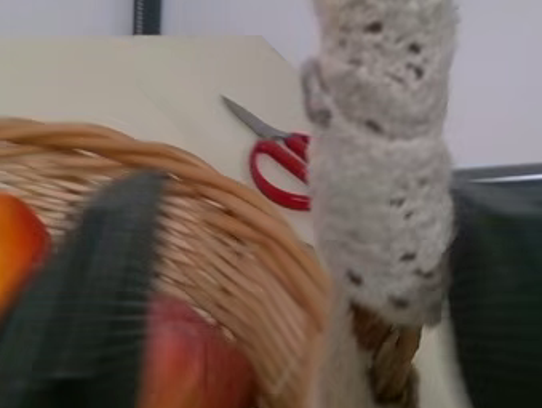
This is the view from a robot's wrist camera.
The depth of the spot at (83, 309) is 6.6 centimeters.
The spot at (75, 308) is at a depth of 6.6 centimeters.
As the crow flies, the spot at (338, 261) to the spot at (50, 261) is 3.6 centimeters.
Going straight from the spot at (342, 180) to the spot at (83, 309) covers 3.4 centimeters.
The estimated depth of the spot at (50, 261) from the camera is 7.1 centimeters.
